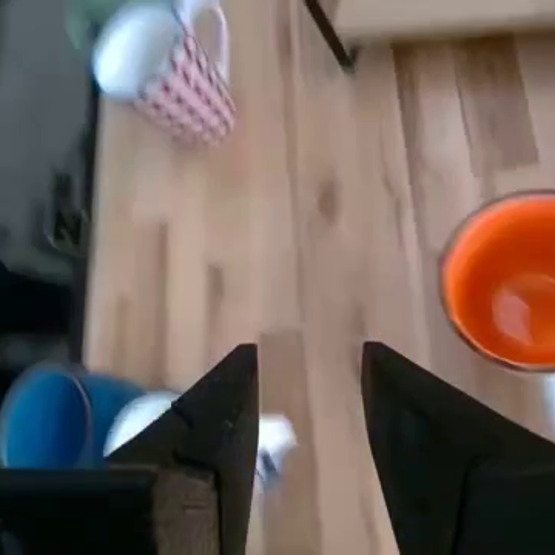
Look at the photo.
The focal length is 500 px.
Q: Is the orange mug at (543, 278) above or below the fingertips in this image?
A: The orange mug at (543, 278) appears above the fingertips in the image.
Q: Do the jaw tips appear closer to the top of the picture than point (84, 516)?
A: Yes.
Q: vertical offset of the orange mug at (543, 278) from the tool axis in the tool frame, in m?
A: Move 0.051 meters down.
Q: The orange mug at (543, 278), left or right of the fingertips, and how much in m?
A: It's 0.157 meters to the right.
